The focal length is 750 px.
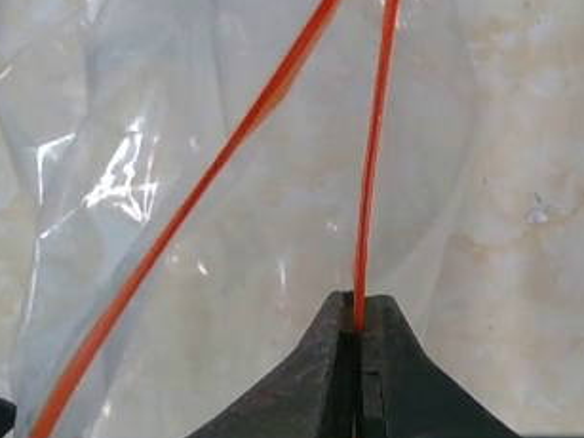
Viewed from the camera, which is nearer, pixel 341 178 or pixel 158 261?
pixel 341 178

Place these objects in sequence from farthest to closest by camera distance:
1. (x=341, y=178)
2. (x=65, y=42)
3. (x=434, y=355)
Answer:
(x=65, y=42), (x=341, y=178), (x=434, y=355)

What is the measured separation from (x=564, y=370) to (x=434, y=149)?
9.9 cm

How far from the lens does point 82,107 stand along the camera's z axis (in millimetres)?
367

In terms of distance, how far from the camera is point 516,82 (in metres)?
0.283

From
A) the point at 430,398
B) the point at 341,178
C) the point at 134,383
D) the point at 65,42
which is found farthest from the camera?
the point at 65,42

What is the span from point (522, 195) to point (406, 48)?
0.078 metres

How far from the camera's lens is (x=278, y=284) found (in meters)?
0.318

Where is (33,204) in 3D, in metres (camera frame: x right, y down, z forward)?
(-0.123, -0.007, 0.374)

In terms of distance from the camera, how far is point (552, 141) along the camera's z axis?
0.275 metres

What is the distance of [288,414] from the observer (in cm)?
8.9

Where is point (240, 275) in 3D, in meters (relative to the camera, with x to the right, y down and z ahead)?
(-0.021, 0.024, 0.326)

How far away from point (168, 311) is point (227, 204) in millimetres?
54

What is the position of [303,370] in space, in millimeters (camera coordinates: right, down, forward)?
(2, 21, 104)

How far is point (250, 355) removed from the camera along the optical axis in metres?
0.321

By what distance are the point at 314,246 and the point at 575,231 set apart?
0.106 metres

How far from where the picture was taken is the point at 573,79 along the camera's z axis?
27.4 cm

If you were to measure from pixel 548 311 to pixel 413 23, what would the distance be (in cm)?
12.8

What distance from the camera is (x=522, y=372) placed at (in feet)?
0.897

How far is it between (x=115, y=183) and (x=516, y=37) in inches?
7.50

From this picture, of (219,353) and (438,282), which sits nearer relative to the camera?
(438,282)

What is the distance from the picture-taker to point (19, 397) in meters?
0.368

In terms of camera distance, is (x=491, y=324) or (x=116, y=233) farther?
(x=116, y=233)
